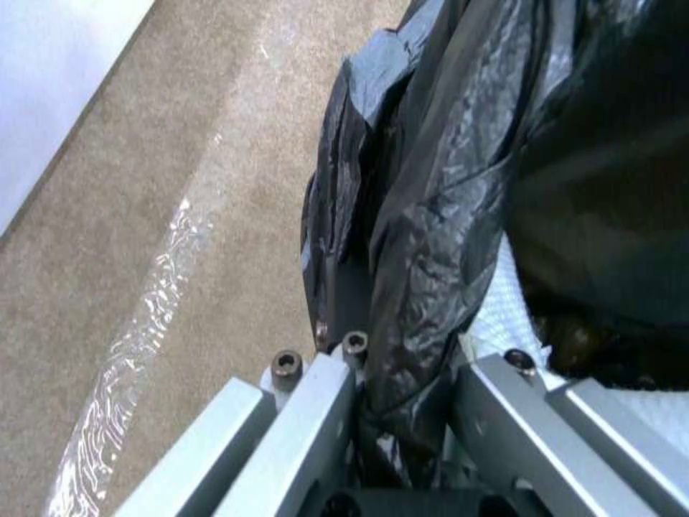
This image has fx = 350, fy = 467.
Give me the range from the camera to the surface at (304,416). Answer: It's roughly 3.0 inches from the lens.
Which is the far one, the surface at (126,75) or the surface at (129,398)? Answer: Probably the surface at (126,75).
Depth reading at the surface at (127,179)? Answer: About 17.5 inches.
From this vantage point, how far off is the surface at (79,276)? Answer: Estimated at 15.6 inches.
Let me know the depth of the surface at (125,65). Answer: The depth is 19.3 inches.
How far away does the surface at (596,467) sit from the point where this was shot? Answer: Depth: 2.5 inches.
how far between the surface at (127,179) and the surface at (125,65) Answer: Somewhere around 5.5 inches.
